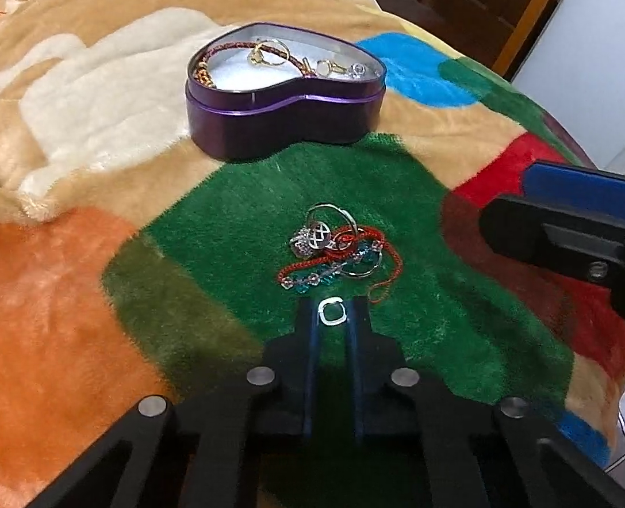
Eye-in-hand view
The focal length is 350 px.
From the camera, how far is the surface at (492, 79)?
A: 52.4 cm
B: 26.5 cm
B: 26.5 cm

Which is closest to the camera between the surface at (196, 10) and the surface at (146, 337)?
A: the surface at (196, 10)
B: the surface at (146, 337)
B: the surface at (146, 337)

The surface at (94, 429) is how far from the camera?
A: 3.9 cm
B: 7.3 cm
B: 7.3 cm

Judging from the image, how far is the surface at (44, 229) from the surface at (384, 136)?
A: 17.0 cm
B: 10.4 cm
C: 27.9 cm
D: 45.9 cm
A: 17.0 cm

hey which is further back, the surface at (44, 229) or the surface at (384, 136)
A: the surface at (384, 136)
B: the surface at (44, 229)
A: the surface at (384, 136)

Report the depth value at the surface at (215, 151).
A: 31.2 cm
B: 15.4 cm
B: 15.4 cm

